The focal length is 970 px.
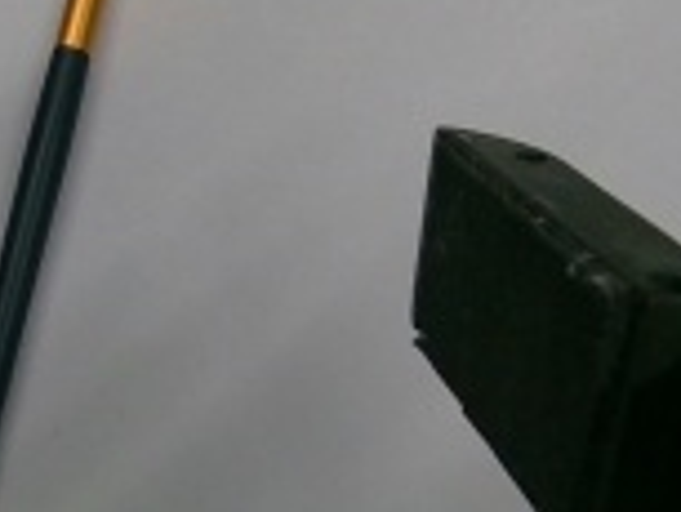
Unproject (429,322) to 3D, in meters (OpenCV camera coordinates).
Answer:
(0.009, 0.007, 0.114)

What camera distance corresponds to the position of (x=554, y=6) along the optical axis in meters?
0.20

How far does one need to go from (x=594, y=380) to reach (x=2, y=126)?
0.416 ft

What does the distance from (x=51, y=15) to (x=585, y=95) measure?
0.341 feet

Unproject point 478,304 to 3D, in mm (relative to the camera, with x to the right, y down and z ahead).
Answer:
(13, 5, 102)

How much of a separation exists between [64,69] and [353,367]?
76 mm

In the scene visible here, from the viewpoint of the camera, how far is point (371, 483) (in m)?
0.17

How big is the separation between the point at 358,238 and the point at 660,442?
10.1cm

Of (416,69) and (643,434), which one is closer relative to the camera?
(643,434)

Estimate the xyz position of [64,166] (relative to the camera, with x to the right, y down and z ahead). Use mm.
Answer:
(-51, -16, 173)

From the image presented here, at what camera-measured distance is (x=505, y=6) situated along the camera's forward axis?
0.20 metres

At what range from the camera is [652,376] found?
84 millimetres

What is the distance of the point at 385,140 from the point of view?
0.618 feet

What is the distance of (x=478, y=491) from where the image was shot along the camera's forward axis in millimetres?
176

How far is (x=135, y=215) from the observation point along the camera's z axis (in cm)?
17.5

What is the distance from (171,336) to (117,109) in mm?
45

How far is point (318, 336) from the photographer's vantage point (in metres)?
0.18

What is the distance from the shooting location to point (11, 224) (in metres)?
0.17

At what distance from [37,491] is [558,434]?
0.10 meters
